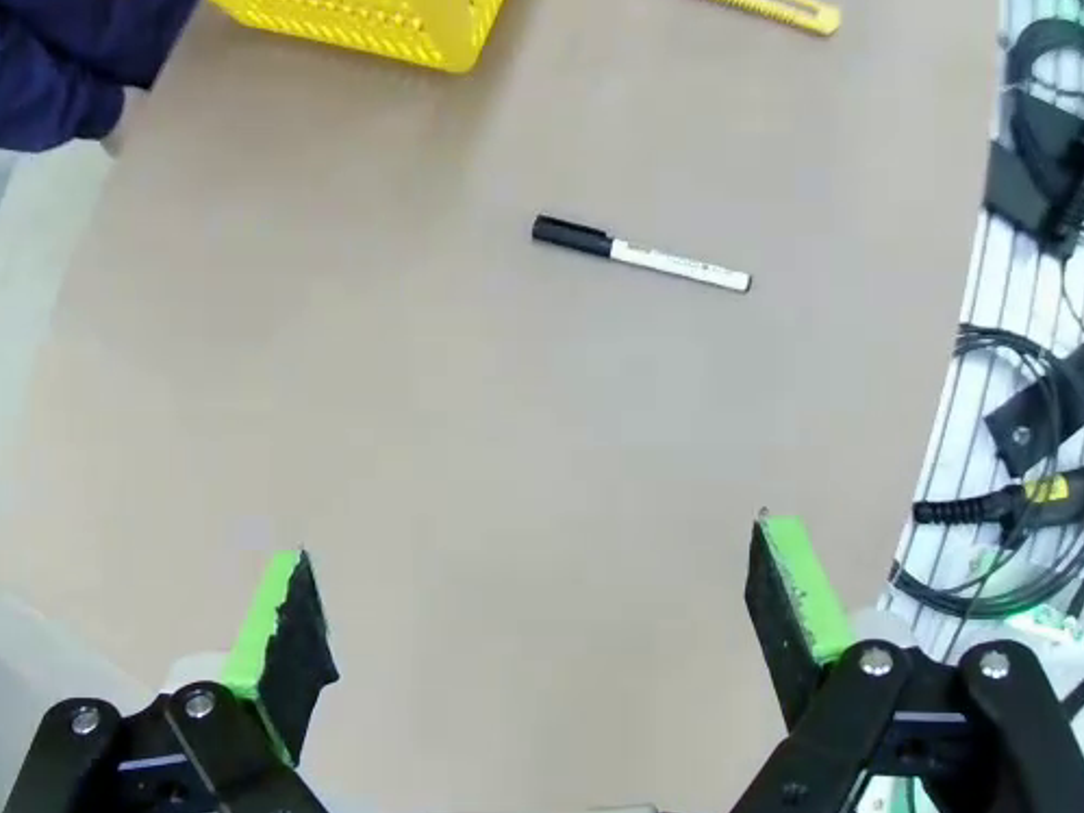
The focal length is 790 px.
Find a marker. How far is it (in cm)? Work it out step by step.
Location: (639, 255)
Endpoints: (532, 225), (750, 285)
Size in the image = √((750 − 532)² + (285 − 225)²) = 226 px
True size ≈ 13.9 cm
Distance from the camera = focal length × true size / size in the image = 790 × 13.9 / 226 = 48.6 cm
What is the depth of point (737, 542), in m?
0.432
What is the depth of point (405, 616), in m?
0.451
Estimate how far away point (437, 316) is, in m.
0.487
